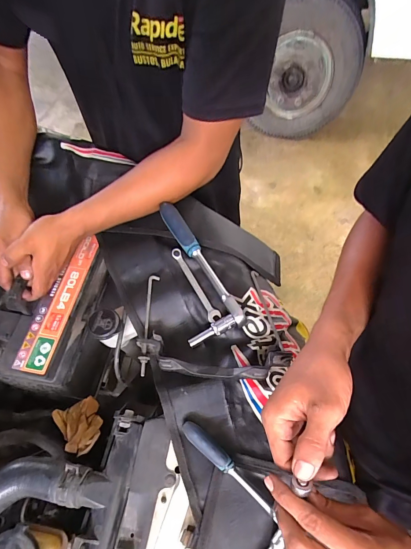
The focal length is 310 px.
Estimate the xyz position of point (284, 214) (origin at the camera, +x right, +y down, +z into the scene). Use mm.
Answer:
(510, -338, 2118)

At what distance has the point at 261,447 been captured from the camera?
14.95 inches

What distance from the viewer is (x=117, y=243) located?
542 mm

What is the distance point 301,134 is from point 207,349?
259.0 centimetres

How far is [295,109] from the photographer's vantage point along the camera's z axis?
2516 millimetres

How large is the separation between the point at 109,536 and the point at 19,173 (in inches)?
20.65

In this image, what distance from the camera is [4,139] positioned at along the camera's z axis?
19.88 inches

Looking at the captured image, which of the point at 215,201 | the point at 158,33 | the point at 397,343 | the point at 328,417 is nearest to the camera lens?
the point at 328,417

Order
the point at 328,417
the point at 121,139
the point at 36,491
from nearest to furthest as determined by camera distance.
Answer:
the point at 328,417, the point at 36,491, the point at 121,139

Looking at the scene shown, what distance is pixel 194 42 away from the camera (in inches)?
18.21

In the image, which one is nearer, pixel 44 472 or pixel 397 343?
pixel 397 343

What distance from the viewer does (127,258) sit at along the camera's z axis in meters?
0.516

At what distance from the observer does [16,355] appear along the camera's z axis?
0.466 meters

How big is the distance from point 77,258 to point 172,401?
1.089 ft

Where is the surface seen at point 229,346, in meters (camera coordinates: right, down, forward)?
(0.038, 0.119, 0.463)

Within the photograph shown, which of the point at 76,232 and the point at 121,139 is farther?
the point at 121,139

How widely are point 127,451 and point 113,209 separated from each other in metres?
0.356

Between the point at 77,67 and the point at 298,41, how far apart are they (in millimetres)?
2230

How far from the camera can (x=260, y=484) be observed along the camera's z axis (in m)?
0.345

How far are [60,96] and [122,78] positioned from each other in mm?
1687

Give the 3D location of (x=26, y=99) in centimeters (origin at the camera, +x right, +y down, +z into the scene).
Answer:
(-28.4, -26.0, 55.8)

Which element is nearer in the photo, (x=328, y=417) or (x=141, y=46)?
(x=328, y=417)

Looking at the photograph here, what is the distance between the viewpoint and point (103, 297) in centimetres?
57.1
